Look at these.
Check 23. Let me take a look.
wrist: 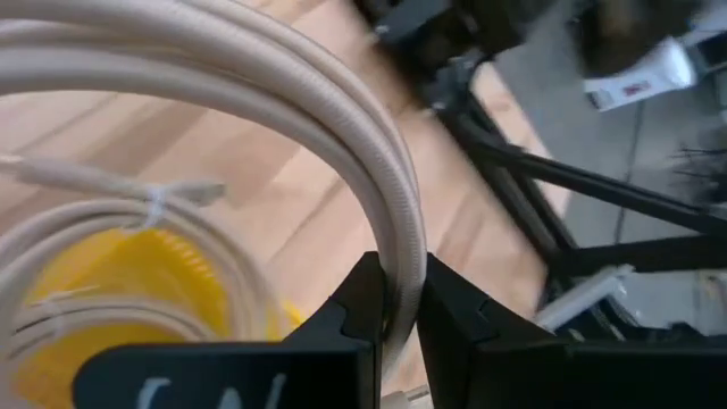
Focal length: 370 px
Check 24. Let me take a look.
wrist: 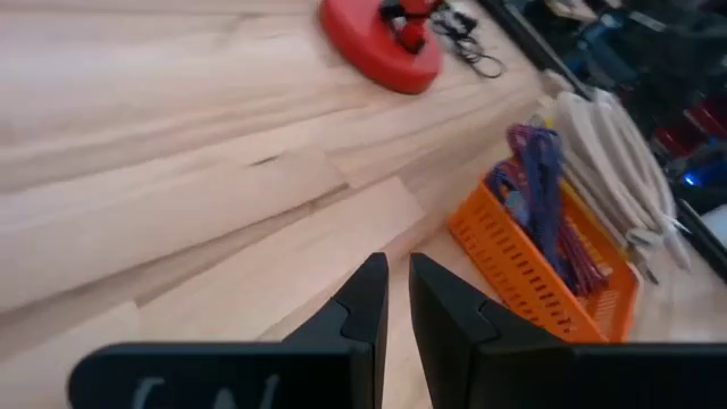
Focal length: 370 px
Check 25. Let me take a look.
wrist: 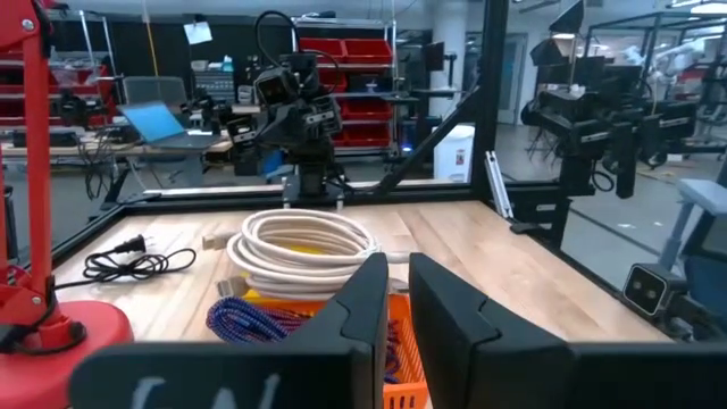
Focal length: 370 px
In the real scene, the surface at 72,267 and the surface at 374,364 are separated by 610mm, point to point.
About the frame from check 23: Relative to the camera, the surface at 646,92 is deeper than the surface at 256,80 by 2785mm.
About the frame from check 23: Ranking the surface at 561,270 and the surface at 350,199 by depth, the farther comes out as the surface at 561,270.
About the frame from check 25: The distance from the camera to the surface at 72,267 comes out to 509mm.
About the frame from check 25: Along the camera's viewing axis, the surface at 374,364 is 63mm out.
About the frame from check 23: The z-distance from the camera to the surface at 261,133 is 317mm.
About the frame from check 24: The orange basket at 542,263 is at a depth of 253mm.
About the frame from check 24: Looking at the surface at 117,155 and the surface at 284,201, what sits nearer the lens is the surface at 117,155.
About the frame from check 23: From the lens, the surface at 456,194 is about 458mm away.
